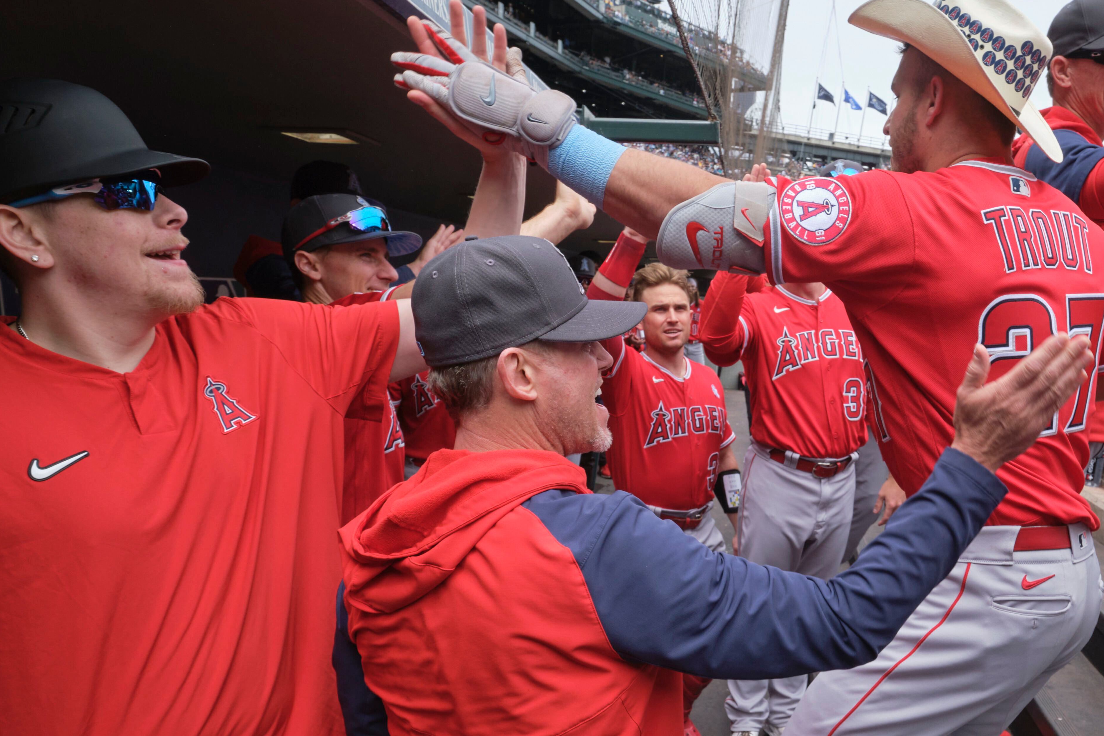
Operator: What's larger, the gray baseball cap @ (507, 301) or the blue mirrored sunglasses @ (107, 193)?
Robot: The gray baseball cap.
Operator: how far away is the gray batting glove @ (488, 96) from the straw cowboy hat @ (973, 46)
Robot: 61.2 centimeters.
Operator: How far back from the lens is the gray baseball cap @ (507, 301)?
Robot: 98.8 centimeters.
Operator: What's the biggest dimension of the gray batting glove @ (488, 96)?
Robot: 24.7 centimeters.
